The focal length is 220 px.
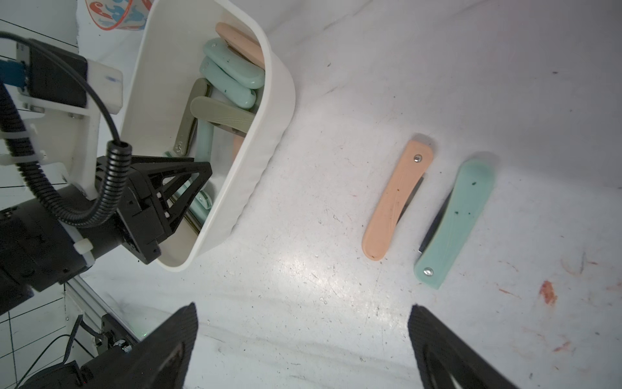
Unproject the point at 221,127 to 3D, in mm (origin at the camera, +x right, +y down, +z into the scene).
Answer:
(-94, -72, 254)

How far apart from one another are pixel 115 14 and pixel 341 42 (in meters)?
0.307

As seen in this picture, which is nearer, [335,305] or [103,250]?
[103,250]

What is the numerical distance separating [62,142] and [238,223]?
0.163 m

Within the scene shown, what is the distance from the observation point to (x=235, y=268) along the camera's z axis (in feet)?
0.919

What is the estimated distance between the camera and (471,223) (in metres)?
0.158

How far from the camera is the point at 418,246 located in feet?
0.599

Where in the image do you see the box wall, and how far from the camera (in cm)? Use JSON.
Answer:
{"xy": [255, 161], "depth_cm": 20.2}

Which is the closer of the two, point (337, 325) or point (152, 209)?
point (152, 209)

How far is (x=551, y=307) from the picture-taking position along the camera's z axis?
14.9 cm

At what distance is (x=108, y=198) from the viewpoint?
0.423 feet

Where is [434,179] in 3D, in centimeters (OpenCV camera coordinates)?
(10.6, -1.1, 17.3)

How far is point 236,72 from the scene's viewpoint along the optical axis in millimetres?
218

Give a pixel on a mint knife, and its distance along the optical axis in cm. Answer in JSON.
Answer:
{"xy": [454, 222], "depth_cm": 16.2}

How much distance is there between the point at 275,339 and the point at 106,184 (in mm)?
230

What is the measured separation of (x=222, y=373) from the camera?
12.24 inches

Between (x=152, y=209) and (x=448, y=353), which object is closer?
(x=448, y=353)

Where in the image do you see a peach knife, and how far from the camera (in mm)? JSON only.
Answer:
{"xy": [397, 202], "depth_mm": 178}

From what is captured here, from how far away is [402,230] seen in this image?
0.187m

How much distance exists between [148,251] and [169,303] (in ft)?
0.743
